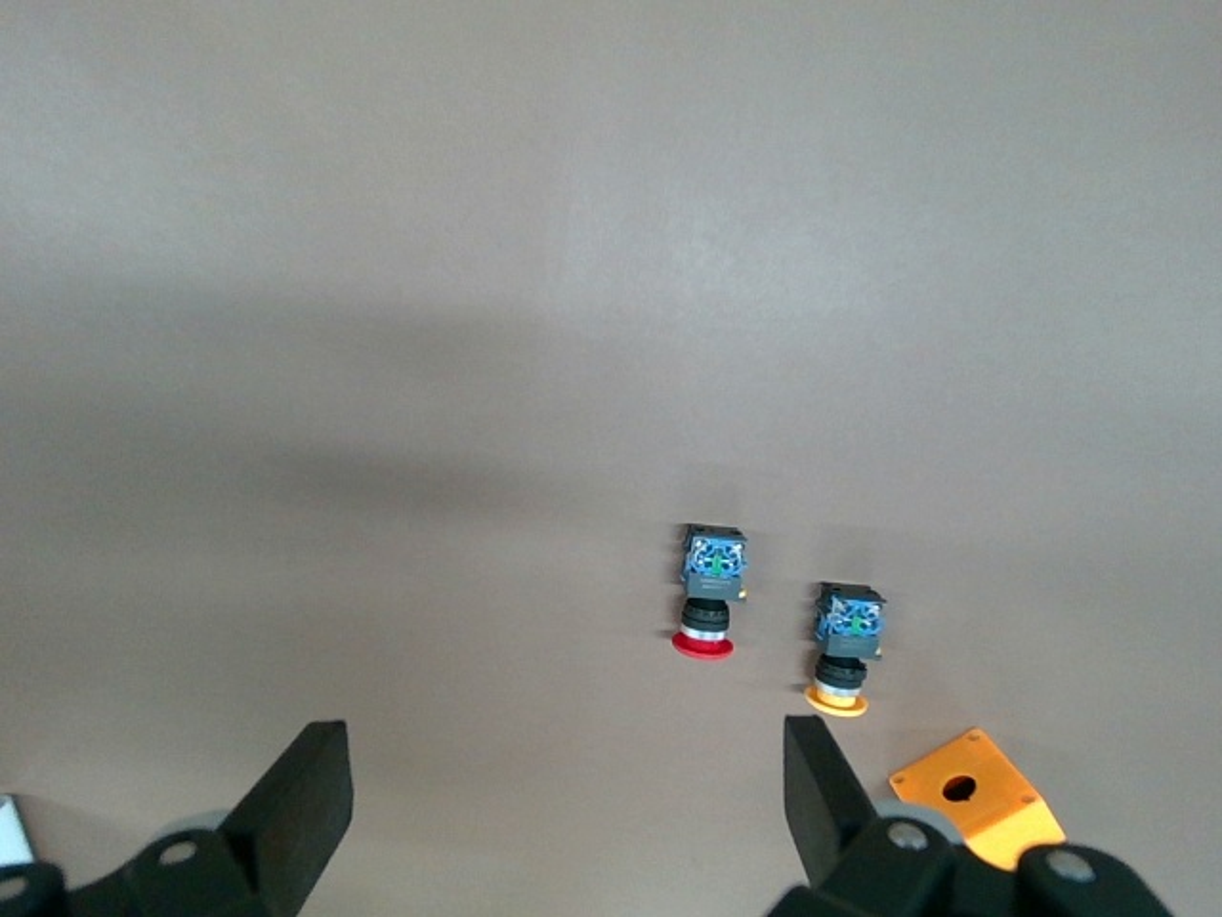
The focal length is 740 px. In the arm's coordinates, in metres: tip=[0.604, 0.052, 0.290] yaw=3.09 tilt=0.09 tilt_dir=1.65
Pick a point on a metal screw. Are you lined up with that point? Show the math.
Metal screw: pixel (1066, 864)
Spot straight below the gripper: (586, 464)
Error right in the image: about 0.068 m
Error up in the image: about 0.021 m (measured parallel to the ground, though from here the point appears below the landing spot)
Image right, in the arm's axes = (cos(yaw), sin(yaw)) = (cos(3.09), sin(3.09)) = (-0.999, 0.052)
Image up, in the arm's axes = (-sin(yaw), cos(yaw)) = (-0.052, -0.999)
Move = error right * image right + error up * image up = 0.068 * (-0.999, 0.052) + 0.021 * (-0.052, -0.999) = (-0.069, -0.017) m
New position = tip + move = (0.604, 0.052) + (-0.069, -0.017) = (0.535, 0.035) m
Length of the move = sqrt((-0.069)^2 + (-0.017)^2) = 0.071 m
Lined up (within 0.02 m)? 0.071 >= 0.02, so no
